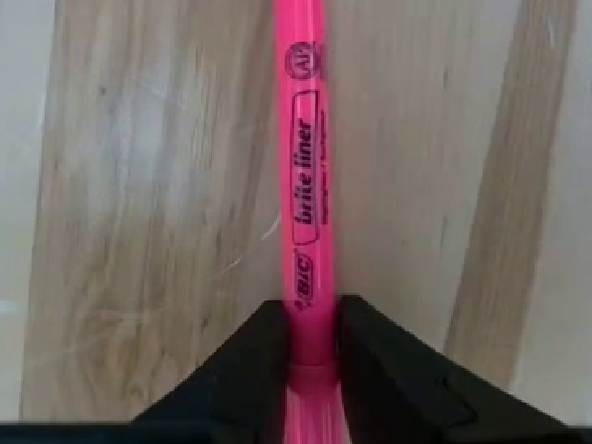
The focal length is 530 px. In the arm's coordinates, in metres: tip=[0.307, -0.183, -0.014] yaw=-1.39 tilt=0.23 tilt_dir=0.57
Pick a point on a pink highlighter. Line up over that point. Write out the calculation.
Pink highlighter: at (310, 294)
Going straight down, the gripper lands at: (318, 325)
Offset right in the picture ≈ -0.001 m
Offset up in the picture ≈ 0.010 m
Picture right, in the arm's axes = (cos(yaw), sin(yaw)) = (cos(-1.39), sin(-1.39)) = (0.180, -0.984)
Picture up, in the arm's axes = (-sin(yaw), cos(yaw)) = (0.984, 0.180)
Move = offset right × picture right + offset up × picture up = -0.001 × (0.180, -0.984) + 0.010 × (0.984, 0.180) = (0.010, 0.003) m
Goal = tip + move = (0.307, -0.183) + (0.010, 0.003) = (0.317, -0.180) m
Distance to move = √(0.010² + 0.003²) = 0.010 m
Lined up before the move (within 0.02 m)? 0.010 < 0.02, so yes
